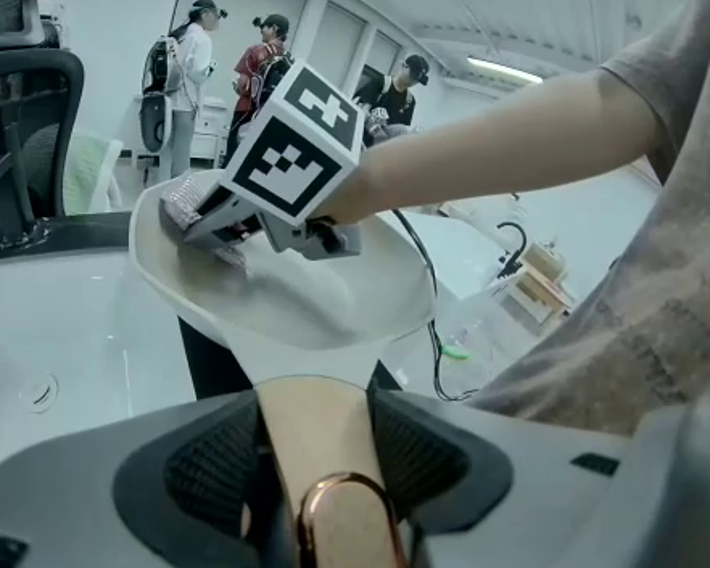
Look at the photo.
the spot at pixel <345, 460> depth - 78 mm
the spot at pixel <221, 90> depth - 2181 mm
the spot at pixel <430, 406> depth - 76 mm
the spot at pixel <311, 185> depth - 143 mm
